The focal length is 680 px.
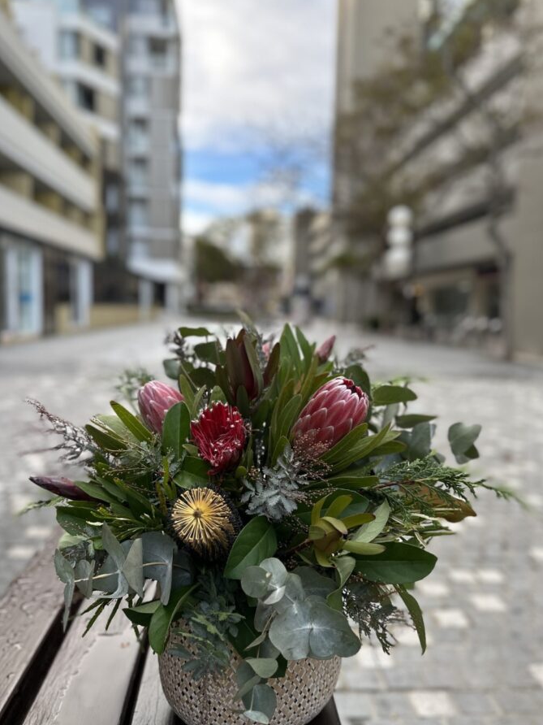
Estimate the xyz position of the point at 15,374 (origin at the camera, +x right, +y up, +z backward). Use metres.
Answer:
(-4.70, -0.22, -12.65)

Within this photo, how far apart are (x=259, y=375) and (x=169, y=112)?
5978cm

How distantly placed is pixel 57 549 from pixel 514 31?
1897cm

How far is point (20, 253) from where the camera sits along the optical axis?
23.2 meters

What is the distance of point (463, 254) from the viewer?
31134mm

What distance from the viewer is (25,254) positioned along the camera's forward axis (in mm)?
23867

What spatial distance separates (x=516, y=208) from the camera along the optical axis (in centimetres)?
2216

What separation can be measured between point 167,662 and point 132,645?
44 centimetres

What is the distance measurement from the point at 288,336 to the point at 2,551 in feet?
10.6

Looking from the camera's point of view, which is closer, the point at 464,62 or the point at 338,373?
the point at 338,373

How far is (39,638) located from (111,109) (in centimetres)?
5022

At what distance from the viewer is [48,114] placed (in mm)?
26149

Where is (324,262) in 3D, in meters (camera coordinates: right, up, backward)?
(3.45, 6.49, -44.55)

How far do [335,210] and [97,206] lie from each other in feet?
43.6

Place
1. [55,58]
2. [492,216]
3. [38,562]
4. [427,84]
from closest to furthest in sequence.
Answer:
[38,562] → [492,216] → [427,84] → [55,58]

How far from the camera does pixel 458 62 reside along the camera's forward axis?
17.8 meters

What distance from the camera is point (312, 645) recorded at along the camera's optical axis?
835 millimetres

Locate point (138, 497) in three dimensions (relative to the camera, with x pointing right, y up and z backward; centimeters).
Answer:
(-19, -19, -96)

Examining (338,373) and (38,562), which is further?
(38,562)

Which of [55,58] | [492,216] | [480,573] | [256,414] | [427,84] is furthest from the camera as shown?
[55,58]

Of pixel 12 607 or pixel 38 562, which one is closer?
pixel 12 607

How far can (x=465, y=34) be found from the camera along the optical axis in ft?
55.7

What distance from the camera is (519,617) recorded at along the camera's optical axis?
3176 millimetres
